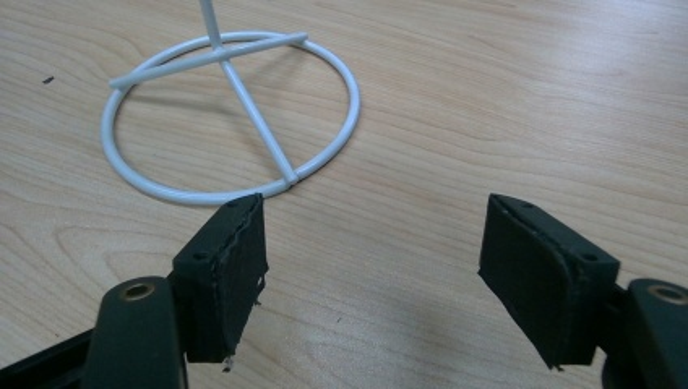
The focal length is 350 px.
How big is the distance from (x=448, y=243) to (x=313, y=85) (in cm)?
12.0

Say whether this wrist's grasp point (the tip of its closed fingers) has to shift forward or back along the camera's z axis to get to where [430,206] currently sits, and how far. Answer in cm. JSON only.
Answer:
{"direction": "forward", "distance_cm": 4.5}

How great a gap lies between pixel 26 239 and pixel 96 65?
12.2 cm

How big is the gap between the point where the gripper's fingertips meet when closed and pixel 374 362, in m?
0.052

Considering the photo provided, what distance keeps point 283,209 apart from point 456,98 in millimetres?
120

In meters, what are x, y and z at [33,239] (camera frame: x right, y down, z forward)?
(-0.128, 0.019, 0.145)

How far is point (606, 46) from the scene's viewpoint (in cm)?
23.7

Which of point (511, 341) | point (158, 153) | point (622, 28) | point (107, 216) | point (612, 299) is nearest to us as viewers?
point (612, 299)

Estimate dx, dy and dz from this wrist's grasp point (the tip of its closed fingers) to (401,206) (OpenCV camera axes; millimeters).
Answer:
(17, -1, 45)

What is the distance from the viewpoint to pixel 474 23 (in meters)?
0.251

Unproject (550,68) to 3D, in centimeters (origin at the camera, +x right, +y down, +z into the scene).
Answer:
(13.0, -7.9, 22.0)

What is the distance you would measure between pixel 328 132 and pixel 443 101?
7.0 centimetres

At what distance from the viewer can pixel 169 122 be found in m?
0.187

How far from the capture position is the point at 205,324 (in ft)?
0.220

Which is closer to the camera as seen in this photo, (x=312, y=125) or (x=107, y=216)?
(x=107, y=216)

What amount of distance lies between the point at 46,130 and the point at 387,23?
215 millimetres

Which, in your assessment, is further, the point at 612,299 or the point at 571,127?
the point at 571,127

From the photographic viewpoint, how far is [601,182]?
167 mm

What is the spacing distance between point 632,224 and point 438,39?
157mm

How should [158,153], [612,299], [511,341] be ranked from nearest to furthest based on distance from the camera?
[612,299], [511,341], [158,153]

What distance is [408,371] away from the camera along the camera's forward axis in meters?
0.118

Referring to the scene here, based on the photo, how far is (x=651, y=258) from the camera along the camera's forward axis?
144 mm

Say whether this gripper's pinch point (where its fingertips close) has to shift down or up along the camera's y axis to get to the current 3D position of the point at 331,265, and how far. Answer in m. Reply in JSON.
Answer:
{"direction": "down", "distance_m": 0.022}

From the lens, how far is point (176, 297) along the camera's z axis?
65mm

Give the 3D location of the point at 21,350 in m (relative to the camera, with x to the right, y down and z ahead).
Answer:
(-0.110, 0.054, 0.120)

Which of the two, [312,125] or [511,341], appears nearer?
[511,341]

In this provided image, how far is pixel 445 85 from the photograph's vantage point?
208mm
